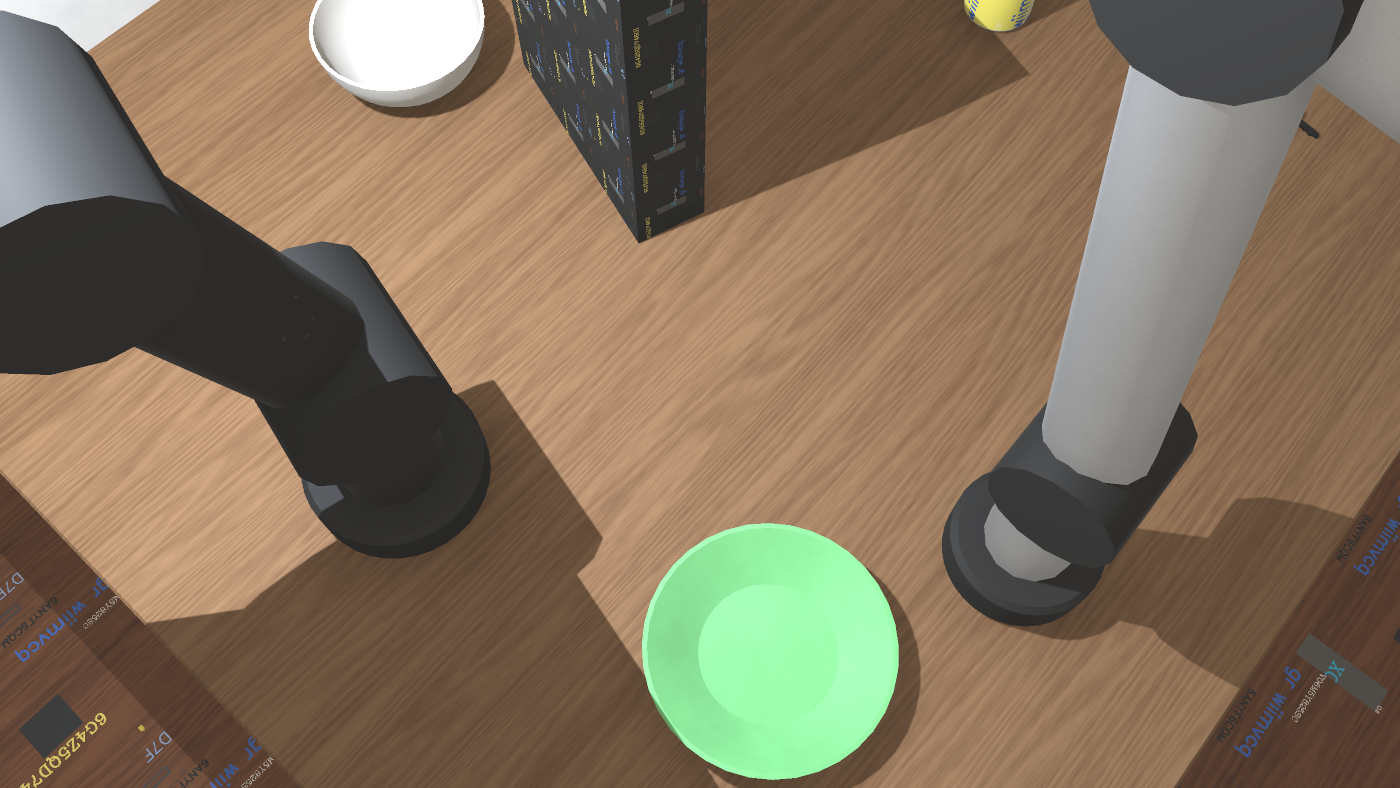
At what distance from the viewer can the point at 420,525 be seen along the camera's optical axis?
72.4 centimetres

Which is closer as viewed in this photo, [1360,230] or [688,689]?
[688,689]

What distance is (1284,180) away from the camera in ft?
2.885

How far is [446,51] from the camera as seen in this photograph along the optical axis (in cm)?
92.1

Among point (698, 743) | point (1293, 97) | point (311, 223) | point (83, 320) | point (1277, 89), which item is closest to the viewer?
point (1277, 89)

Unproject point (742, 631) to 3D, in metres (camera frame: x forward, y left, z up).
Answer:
(0.728, -0.026, -0.148)

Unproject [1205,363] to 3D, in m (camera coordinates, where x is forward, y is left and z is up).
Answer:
(0.814, -0.351, 0.021)

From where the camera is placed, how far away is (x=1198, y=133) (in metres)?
0.371

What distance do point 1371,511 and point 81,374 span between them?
4.912 ft

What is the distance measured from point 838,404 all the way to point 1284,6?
50.9 centimetres

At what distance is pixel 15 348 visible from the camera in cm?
41.1

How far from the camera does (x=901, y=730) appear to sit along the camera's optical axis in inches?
27.85

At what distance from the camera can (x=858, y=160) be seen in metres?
0.885

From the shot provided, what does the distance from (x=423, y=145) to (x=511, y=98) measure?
0.078 meters

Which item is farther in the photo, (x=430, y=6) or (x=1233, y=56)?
(x=430, y=6)

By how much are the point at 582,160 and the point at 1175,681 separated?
0.544m

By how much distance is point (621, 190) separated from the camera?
0.824 meters
